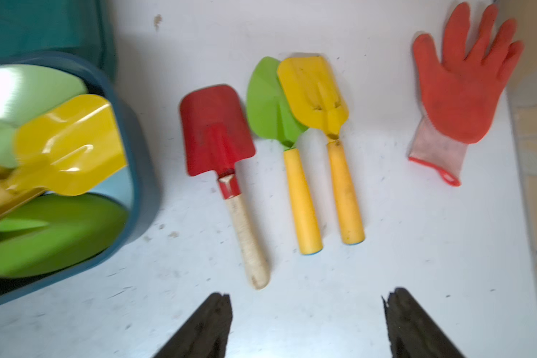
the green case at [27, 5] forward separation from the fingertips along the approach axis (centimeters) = 18
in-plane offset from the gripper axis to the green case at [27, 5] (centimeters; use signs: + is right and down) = (-24, -11)
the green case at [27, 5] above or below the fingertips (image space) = above
